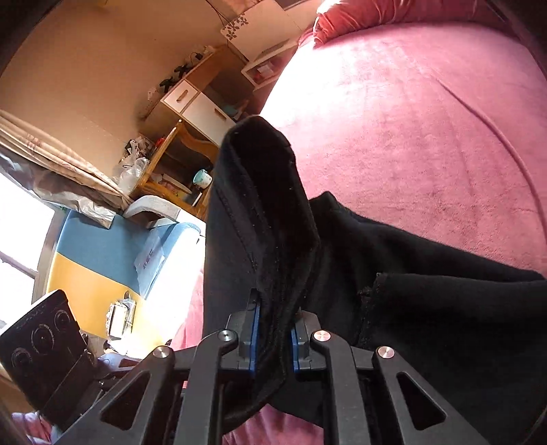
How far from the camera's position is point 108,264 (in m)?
0.973

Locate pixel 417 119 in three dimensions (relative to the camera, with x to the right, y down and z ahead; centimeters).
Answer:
(20.0, -16.4, 20.2)

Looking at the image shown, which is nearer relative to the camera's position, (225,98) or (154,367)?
(154,367)

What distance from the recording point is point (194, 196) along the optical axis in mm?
1314

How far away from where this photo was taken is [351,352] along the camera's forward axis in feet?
0.223

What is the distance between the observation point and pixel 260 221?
11.5 centimetres

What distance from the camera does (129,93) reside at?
43.90 inches

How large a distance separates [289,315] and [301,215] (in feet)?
0.172

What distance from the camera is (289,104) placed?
1.407 ft

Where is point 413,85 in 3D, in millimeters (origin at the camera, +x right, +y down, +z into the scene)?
(240, -259, 222)

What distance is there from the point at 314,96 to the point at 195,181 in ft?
3.393

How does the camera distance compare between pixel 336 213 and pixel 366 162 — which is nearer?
pixel 336 213

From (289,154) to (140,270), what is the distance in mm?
1141

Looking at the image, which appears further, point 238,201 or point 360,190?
point 360,190

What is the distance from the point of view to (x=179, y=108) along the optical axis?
1077 millimetres

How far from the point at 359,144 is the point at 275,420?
0.351 meters

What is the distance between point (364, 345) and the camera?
14.9cm

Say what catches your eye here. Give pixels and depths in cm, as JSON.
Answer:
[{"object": "wooden desk", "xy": [191, 137], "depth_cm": 115.8}]
